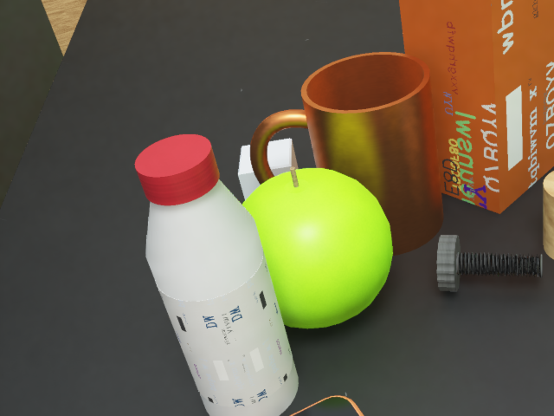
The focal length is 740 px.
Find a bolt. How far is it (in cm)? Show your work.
Pixel: (478, 263)
Edge pixels: (437, 263), (542, 263)
Span in the image = 542 − 437 = 105 px
Actual span ≈ 5.0 cm
Depth = focal length × actual span / span in the image = 740 × 5.0 / 105 = 35.2 cm
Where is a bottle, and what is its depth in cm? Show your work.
Pixel: (215, 282)
Edge pixels: (160, 294), (266, 264)
Span in the image = √((266 − 160)² + (294 − 264)²) = 110 px
Actual span ≈ 4.5 cm
Depth = focal length × actual span / span in the image = 740 × 4.5 / 110 = 30.3 cm
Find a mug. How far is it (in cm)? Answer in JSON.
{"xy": [371, 137], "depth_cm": 37.2}
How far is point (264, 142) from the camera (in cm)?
41.3
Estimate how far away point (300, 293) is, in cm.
34.0
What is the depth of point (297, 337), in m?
0.38
